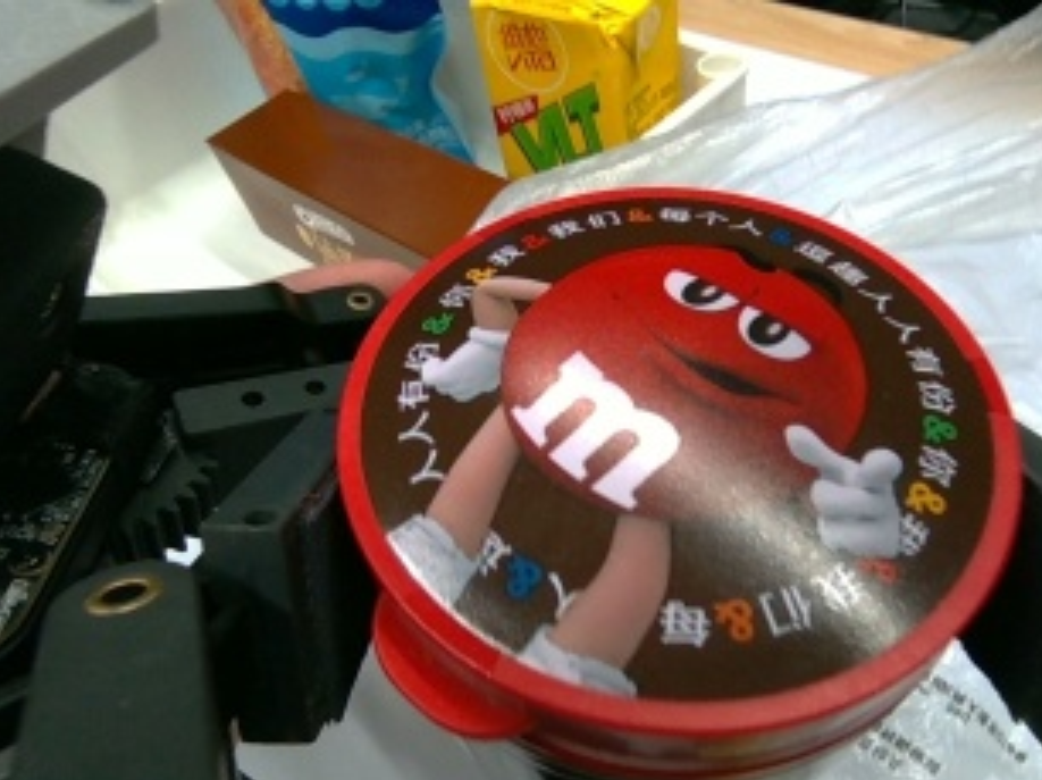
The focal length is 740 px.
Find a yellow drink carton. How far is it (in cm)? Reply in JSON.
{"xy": [570, 66], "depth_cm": 25.6}
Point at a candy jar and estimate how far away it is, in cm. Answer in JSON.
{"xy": [675, 461], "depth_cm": 7.4}
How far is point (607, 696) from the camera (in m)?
0.06
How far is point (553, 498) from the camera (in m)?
0.07
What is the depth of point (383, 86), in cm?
33.0
